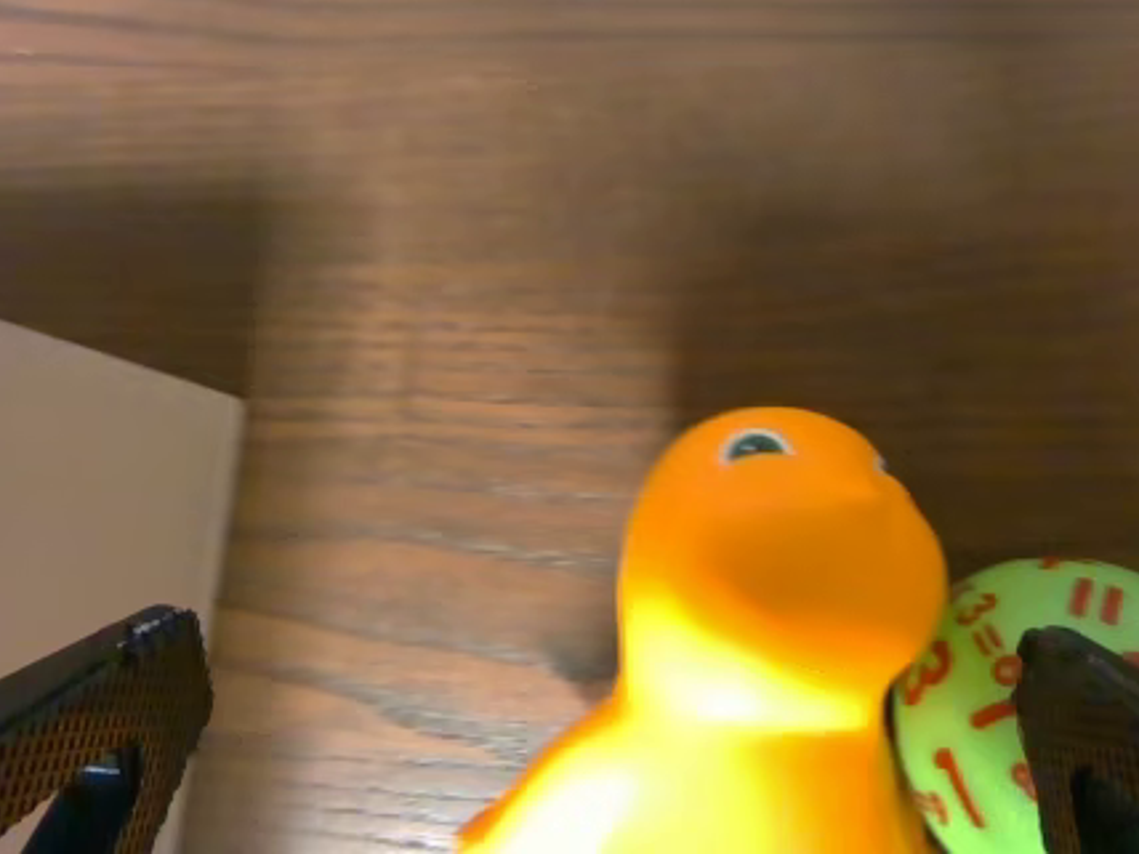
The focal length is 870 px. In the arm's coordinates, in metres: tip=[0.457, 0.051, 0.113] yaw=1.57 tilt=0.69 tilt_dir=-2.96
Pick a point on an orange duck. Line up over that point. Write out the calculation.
Orange duck: pixel (759, 615)
Going straight down, the gripper lands at: (655, 651)
Gap right in the picture ≈ 0.018 m
Gap up in the picture ≈ 0.007 m
Picture right, in the arm's axes = (cos(yaw), sin(yaw)) = (cos(1.57), sin(1.57)) = (0.001, 1.000)
Picture up, in the arm's axes = (-sin(yaw), cos(yaw)) = (-1.000, 0.001)
Move = gap right * picture right + gap up * picture up = 0.018 * (0.001, 1.000) + 0.007 * (-1.000, 0.001) = (-0.007, 0.018) m
Goal = tip + move = (0.457, 0.051) + (-0.007, 0.018) = (0.450, 0.069) m
Length of the move = sqrt((-0.007)^2 + 0.018^2) = 0.019 m
Lined up before the move (within 0.02 m)? 0.019 < 0.02, so yes
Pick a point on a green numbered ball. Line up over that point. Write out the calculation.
Green numbered ball: pixel (1057, 594)
Going straight down, the gripper lands at: (655, 651)
Gap right in the picture ≈ 0.072 m
Gap up in the picture ≈ 0.011 m
Picture right, in the arm's axes = (cos(yaw), sin(yaw)) = (cos(1.57), sin(1.57)) = (0.001, 1.000)
Picture up, in the arm's axes = (-sin(yaw), cos(yaw)) = (-1.000, 0.001)
Move = gap right * picture right + gap up * picture up = 0.072 * (0.001, 1.000) + 0.011 * (-1.000, 0.001) = (-0.011, 0.072) m
Goal = tip + move = (0.457, 0.051) + (-0.011, 0.072) = (0.446, 0.123) m
Length of the move = sqrt((-0.011)^2 + 0.072^2) = 0.073 m
Lined up before the move (within 0.02 m)? 0.073 >= 0.02, so no
